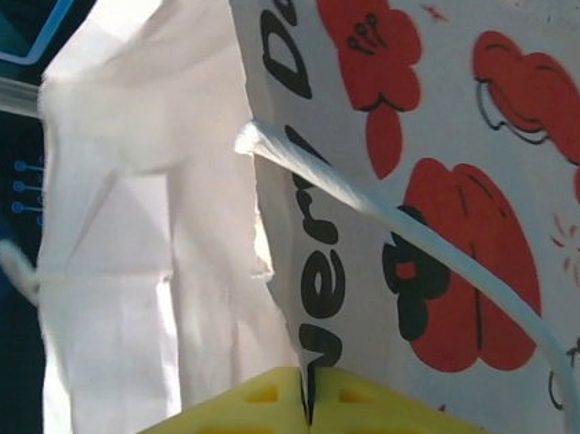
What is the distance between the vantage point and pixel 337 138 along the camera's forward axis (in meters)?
0.11

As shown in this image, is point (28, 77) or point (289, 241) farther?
point (28, 77)

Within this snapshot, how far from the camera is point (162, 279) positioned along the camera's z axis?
21.5 centimetres

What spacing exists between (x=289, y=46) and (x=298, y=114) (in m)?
0.01

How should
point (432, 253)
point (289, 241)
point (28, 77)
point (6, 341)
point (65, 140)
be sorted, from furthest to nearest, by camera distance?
point (28, 77) → point (6, 341) → point (65, 140) → point (432, 253) → point (289, 241)

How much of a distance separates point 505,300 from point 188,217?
130 mm

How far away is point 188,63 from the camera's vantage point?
18.0cm

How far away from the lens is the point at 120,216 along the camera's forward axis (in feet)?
0.69

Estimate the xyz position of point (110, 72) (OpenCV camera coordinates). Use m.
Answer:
(-0.060, -0.048, 0.178)

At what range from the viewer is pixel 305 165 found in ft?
0.29

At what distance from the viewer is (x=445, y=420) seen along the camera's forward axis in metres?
0.07

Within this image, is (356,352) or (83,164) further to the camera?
(83,164)

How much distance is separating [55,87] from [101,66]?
0.075 ft

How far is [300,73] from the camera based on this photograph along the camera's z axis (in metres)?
0.10

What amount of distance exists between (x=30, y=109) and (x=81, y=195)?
0.82 meters

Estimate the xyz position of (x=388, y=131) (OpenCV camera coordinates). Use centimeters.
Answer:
(2.3, -2.0, 12.6)

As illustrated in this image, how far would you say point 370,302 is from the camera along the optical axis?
0.11 m

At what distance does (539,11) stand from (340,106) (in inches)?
12.24

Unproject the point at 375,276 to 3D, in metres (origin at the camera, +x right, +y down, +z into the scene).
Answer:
(0.017, 0.012, 0.109)

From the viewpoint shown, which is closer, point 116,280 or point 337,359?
point 337,359

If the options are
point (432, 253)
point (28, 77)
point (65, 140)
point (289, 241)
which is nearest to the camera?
point (289, 241)

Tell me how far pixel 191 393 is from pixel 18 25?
76.0cm

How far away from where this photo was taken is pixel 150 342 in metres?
0.21
